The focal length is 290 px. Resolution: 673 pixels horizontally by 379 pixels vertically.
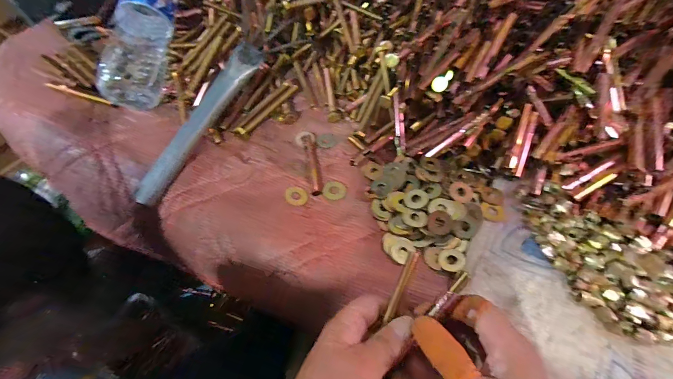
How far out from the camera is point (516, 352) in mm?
180

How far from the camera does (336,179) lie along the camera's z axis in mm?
334

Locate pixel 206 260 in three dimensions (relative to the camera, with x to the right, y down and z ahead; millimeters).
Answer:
(-142, 77, 316)

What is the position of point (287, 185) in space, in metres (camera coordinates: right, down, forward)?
(-0.055, -0.004, 0.326)

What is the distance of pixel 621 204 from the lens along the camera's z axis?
0.983 ft

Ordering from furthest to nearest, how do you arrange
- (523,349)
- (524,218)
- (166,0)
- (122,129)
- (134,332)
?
(134,332), (166,0), (122,129), (524,218), (523,349)

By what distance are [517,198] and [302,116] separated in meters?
0.28

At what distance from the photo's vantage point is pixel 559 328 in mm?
252

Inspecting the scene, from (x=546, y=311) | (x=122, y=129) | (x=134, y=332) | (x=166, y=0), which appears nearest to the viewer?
(x=546, y=311)

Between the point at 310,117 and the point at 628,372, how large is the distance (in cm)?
39.4

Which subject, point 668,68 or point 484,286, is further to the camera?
point 668,68

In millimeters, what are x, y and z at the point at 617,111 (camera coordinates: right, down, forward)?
(304, -85, 320)

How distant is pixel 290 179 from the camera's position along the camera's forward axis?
0.33 m

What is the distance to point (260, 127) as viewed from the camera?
0.37 metres

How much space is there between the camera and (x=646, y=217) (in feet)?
0.97

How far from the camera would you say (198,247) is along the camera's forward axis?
1.043ft

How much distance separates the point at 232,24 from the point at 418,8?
0.831 ft

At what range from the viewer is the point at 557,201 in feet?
1.02

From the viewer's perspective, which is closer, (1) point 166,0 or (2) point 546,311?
(2) point 546,311

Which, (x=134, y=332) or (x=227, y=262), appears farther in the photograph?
(x=134, y=332)

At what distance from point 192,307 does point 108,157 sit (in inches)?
20.46

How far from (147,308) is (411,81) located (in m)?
0.72

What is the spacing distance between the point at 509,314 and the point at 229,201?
289 millimetres
